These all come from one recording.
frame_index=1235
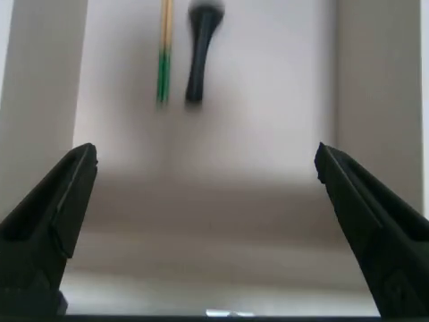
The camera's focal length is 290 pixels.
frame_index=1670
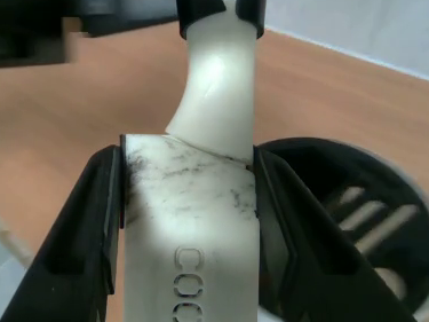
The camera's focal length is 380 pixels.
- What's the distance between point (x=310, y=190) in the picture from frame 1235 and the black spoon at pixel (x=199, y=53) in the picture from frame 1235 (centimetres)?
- approx. 22.4 cm
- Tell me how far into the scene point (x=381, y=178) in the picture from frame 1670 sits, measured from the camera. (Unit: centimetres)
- approx. 29.1 cm
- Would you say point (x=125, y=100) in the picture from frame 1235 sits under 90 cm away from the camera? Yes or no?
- yes
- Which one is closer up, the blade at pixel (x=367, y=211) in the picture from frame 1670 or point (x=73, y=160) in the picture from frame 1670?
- the blade at pixel (x=367, y=211) in the picture from frame 1670
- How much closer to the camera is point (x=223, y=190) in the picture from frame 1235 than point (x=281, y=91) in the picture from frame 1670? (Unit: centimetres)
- 29.5 cm
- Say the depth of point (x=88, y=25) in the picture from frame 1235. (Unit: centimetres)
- approx. 37.7 cm
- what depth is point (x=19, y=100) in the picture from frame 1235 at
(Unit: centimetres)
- approx. 24.7 cm
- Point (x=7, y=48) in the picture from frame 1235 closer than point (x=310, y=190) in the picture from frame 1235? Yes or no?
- yes
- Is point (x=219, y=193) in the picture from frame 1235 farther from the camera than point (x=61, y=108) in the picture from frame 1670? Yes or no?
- no
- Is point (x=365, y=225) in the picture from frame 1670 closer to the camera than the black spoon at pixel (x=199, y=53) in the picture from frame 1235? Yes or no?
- yes
